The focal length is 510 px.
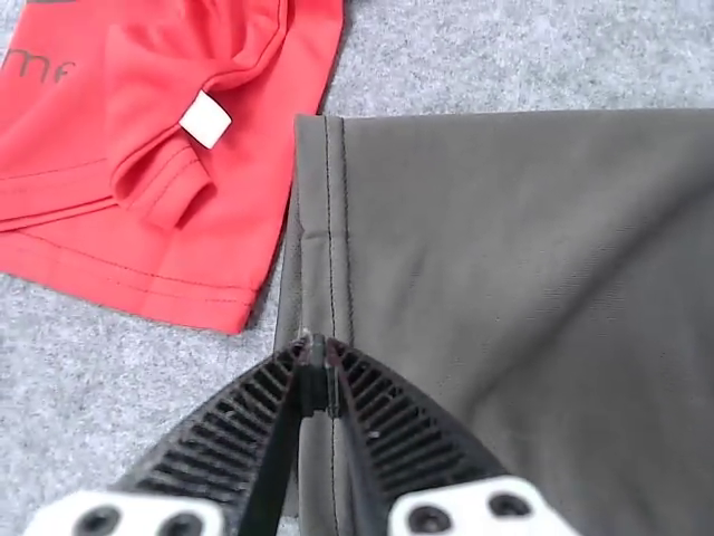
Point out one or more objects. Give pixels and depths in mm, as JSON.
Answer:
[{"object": "white tag", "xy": [205, 118], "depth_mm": 197}]

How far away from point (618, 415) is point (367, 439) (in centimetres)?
12.1

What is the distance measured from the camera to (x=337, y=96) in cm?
21.1

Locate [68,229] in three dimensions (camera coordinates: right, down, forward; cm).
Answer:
(-11.5, -1.4, 21.2)

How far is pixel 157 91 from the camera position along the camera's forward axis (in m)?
0.196

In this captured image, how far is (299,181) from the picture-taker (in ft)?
0.654

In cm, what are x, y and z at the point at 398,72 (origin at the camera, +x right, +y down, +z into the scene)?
(2.2, -7.8, 20.9)

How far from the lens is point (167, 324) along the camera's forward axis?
0.202 metres

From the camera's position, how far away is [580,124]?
18.8cm

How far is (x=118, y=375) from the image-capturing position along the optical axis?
20.1 cm

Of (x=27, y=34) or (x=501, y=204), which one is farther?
(x=27, y=34)

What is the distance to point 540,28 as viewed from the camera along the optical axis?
0.670ft

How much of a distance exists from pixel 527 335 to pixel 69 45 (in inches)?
9.00

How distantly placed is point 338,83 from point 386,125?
31 millimetres

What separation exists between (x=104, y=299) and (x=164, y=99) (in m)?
0.083

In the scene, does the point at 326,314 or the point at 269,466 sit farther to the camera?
the point at 326,314

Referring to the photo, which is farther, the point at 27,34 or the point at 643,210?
the point at 27,34

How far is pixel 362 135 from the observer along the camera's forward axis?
0.659ft
